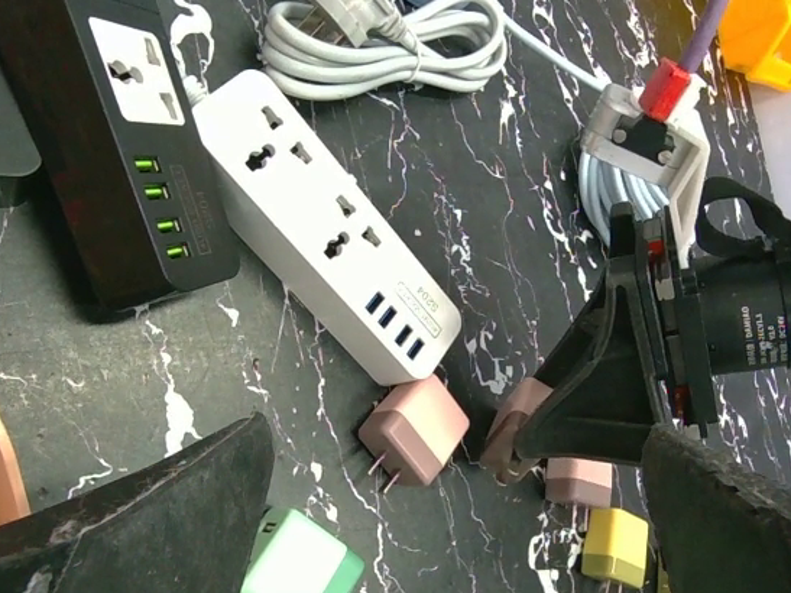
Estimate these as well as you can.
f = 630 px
- How far ahead, along the approach direction, is the black rectangular power strip near 83,49 from the gripper fingers? Use a full sentence.
- To be level with the black rectangular power strip near 83,49, the gripper must still advance 12.2 cm.
- Measure the sideways offset of the black rectangular power strip near 83,49 from the jaws. Use a full sentence.
- The side-to-side move that centers the gripper on the black rectangular power strip near 83,49 is 12.0 cm left.
